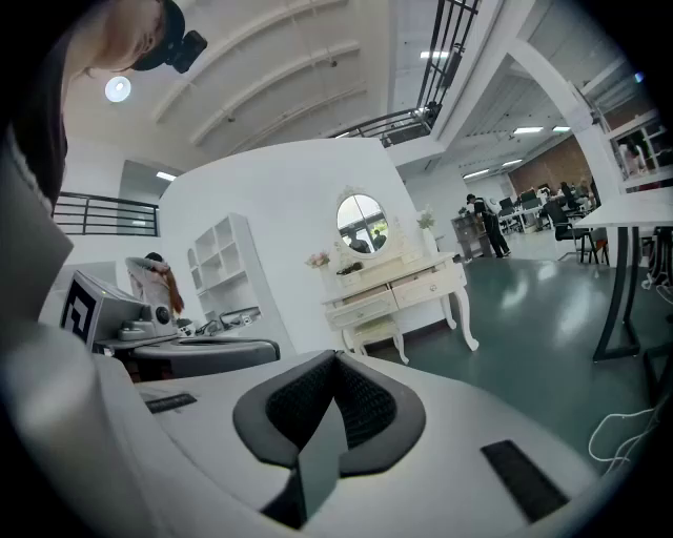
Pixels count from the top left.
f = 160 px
> For this image, determine the depth of pixel column 480, row 319. [metres] Tell me briefly.
1.18 m, roughly.
> Determine whether pixel column 209, row 153 is positioned at a distance of less than 1.5 m from the camera.
no
> From where this photo was taken, how far away is pixel column 404, row 226 in metres? Answer in a sentence.
I'd say 1.33 m.
> Tell me the distance from the viewpoint to pixel column 464, row 240. [metres] Tell me briefly.
Depth: 3.61 m.
> I need to know which is nearer the camera, pixel column 414, row 260 or pixel column 314, row 272. Answer in a sentence.
The nearer one is pixel column 414, row 260.
> i need the depth for pixel column 421, row 350
[metres] Tell me briefly.
Somewhere near 1.19 m.
